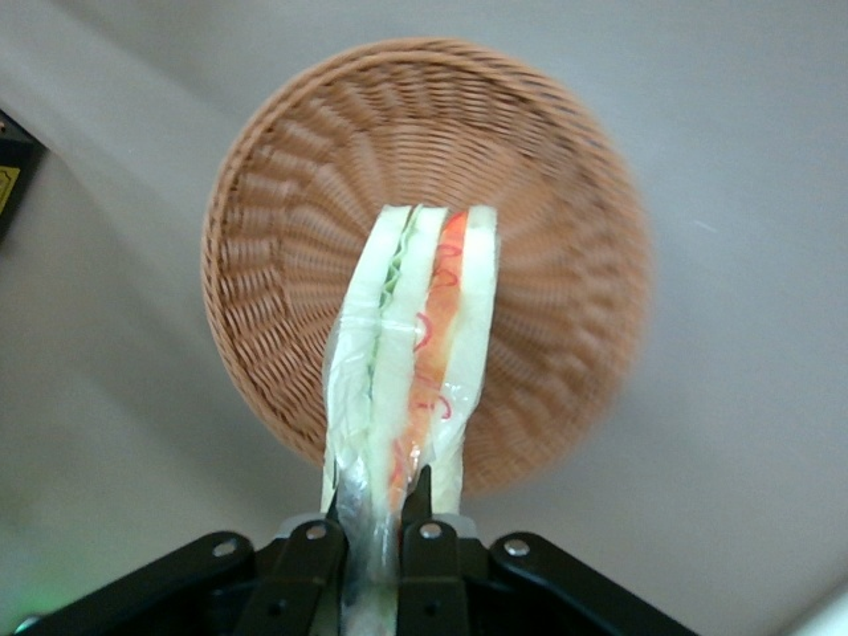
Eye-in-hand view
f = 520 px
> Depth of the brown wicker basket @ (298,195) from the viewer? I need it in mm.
about 372 millimeters
